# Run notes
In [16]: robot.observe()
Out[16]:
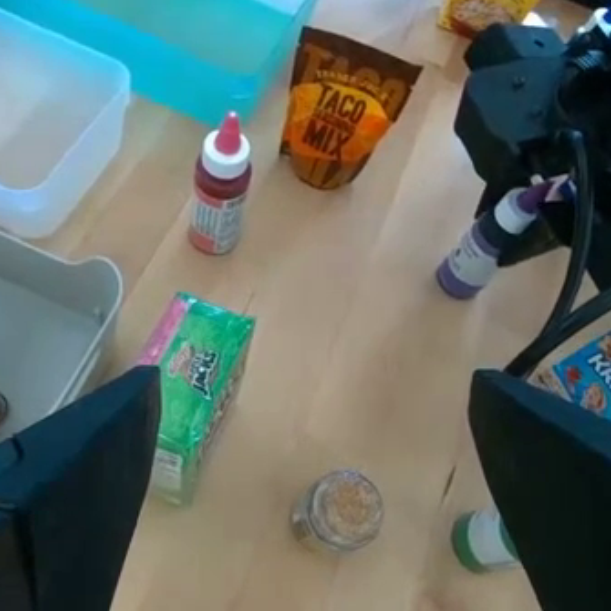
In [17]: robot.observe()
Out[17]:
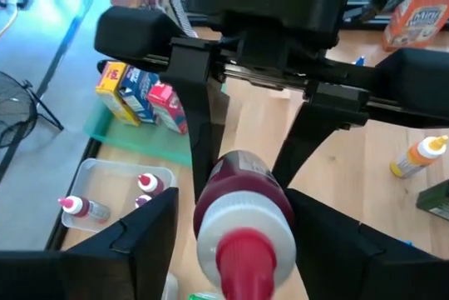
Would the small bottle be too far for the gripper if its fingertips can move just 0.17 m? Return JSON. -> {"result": true}
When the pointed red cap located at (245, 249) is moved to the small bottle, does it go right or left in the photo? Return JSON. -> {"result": "right"}
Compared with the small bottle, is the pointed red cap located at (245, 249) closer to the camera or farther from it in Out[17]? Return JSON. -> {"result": "closer"}
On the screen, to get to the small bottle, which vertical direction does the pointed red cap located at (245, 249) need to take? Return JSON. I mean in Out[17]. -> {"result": "up"}
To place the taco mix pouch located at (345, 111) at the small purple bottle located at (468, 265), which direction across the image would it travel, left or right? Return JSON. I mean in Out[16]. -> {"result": "right"}
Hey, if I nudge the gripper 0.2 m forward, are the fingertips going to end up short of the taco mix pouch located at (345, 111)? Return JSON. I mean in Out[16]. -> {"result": true}
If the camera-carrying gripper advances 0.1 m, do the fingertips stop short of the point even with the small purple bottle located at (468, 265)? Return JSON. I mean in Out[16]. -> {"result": true}
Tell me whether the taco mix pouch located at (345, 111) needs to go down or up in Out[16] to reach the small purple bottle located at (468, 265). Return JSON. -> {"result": "down"}
